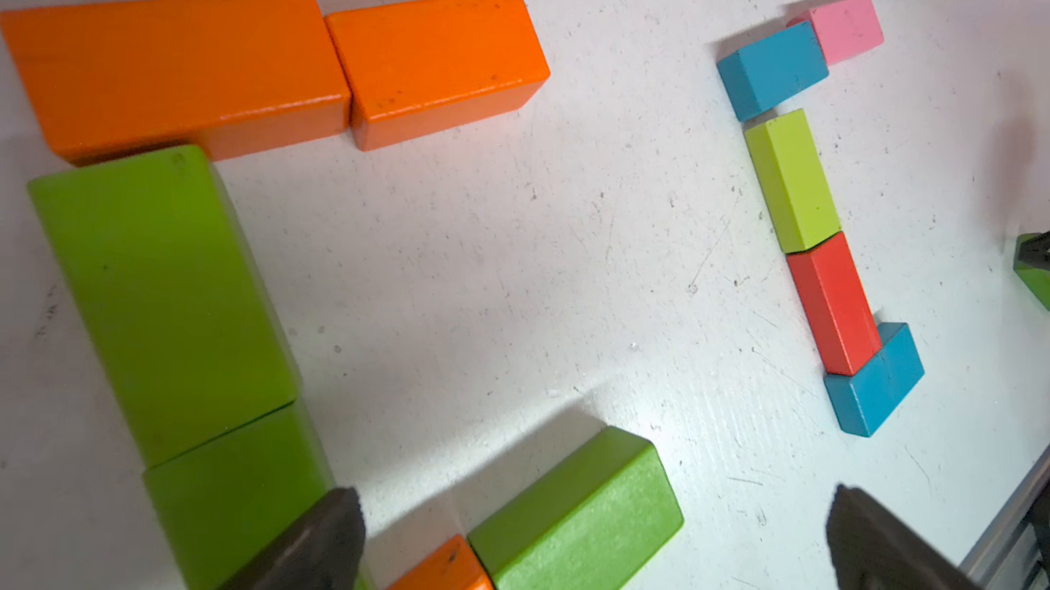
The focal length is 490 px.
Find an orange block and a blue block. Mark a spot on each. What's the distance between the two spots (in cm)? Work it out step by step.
Orange block: pixel (215, 71), depth ≈ 11.1 cm
Blue block: pixel (773, 68), depth ≈ 22.7 cm
Difference in the image plane ≈ 17.7 cm
Depth difference = 22.7 - 11.1 = 11.6 cm
Straight-line distance = sqrt(difference in the image plane^2 + depth difference^2) = sqrt(17.7^2 + 11.6^2) = 21.2 cm
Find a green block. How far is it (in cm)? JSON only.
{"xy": [566, 543], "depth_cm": 13.8}
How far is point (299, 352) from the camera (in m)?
0.136
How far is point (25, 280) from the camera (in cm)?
11.3
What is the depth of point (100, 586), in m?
0.113
